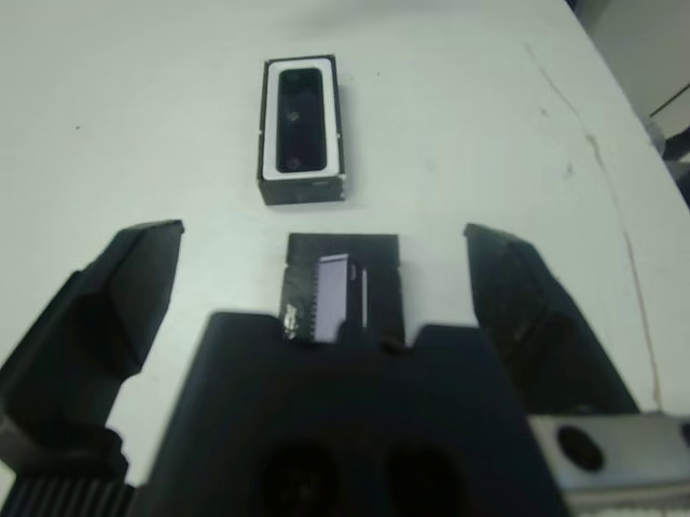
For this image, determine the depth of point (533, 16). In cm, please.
Roughly 26.6 cm.
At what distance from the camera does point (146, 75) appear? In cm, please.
Roughly 25.9 cm.
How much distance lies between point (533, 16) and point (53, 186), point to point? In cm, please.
My estimate is 40.0 cm.
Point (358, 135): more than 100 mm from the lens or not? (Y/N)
Y
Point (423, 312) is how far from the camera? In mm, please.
Close to 165 mm.
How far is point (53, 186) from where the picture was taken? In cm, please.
About 21.5 cm from the camera.
